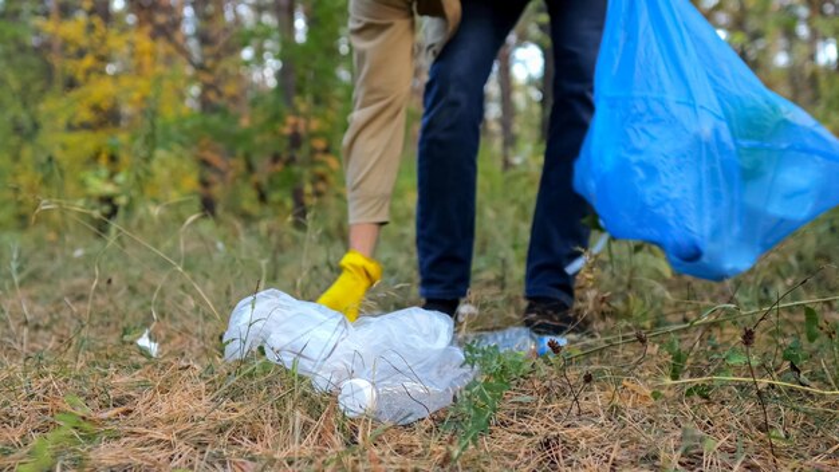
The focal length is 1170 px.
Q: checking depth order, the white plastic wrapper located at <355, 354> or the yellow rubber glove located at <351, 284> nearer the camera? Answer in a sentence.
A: It looks like the white plastic wrapper is nearer.
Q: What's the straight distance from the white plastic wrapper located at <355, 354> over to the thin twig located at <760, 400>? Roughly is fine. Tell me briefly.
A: Looks like 2 ft.
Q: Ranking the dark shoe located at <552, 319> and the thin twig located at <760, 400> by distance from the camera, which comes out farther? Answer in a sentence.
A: The dark shoe, it's more distant.
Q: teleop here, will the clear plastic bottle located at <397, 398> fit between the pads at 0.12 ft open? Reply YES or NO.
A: NO
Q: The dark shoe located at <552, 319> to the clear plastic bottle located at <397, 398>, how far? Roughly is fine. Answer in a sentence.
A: They're about 2 ft apart.
